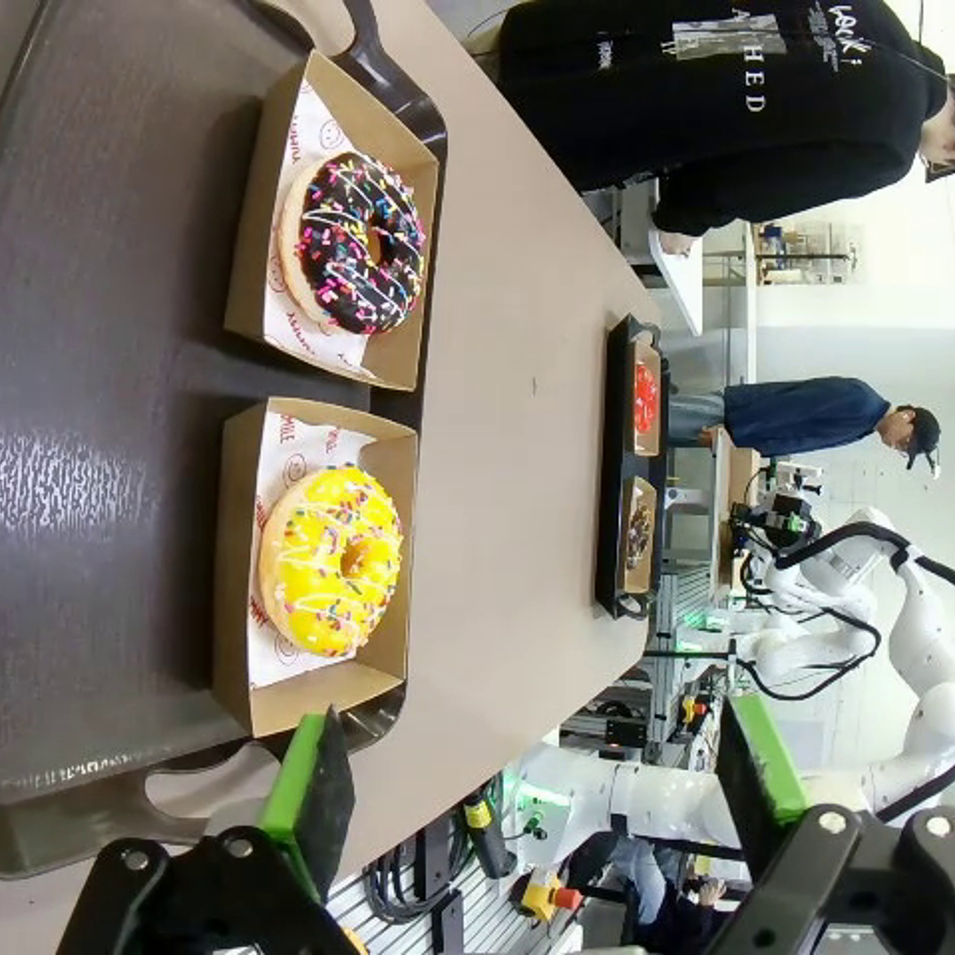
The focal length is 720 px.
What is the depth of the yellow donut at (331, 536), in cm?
34.1
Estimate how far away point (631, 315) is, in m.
0.913
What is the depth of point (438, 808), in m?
0.505
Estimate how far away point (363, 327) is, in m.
0.341
